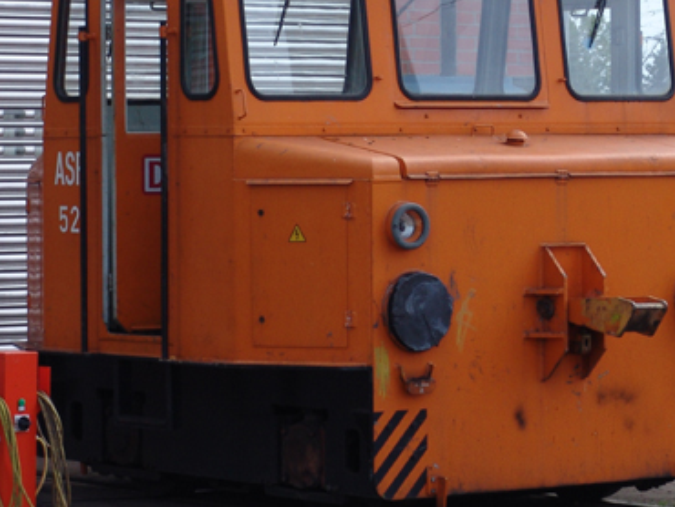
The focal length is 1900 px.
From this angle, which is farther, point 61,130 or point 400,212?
point 61,130

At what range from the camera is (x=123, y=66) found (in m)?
9.65

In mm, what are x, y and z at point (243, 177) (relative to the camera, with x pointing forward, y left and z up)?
(8737, 429, 347)

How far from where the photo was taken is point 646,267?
9028 mm

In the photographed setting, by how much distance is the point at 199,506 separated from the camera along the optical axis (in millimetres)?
9984

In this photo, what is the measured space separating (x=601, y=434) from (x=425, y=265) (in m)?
1.27

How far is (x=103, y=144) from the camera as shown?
379 inches

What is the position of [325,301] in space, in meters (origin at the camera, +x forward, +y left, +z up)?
(8.53, 0.05, -0.22)

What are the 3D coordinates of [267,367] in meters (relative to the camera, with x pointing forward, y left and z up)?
(8.72, 0.32, -0.52)

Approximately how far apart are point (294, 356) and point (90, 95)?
1.99 metres

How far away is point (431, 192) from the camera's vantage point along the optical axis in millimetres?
8487

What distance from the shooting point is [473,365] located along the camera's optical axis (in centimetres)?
865

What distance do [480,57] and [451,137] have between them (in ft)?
1.61

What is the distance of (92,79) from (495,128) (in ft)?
6.89

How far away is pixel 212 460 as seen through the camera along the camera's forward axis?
364 inches

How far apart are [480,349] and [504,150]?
952 millimetres

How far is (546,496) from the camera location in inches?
397

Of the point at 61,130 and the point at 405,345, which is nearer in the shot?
the point at 405,345

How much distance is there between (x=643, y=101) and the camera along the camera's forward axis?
9633 mm

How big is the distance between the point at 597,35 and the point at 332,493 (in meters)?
2.71
